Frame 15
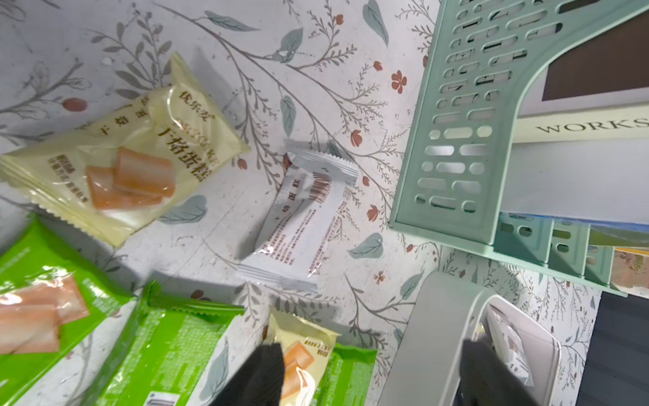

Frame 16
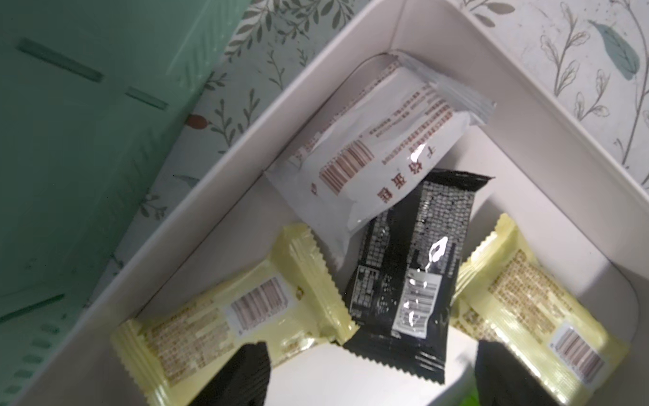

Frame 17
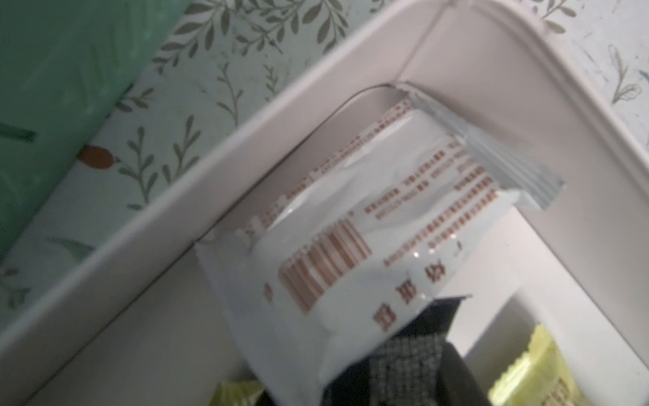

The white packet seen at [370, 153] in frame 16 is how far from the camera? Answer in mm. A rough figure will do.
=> 133 millimeters.
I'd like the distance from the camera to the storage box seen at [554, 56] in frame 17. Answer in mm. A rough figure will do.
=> 53 millimeters.
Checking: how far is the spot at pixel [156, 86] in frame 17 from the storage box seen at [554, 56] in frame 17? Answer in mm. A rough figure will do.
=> 107 millimeters.
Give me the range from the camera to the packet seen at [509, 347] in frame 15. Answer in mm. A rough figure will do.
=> 316 millimeters.
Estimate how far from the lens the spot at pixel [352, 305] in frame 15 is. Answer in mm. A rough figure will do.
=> 246 millimeters.
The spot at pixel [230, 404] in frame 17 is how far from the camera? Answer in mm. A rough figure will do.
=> 97 millimeters.
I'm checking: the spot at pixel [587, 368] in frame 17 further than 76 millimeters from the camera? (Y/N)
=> Y.
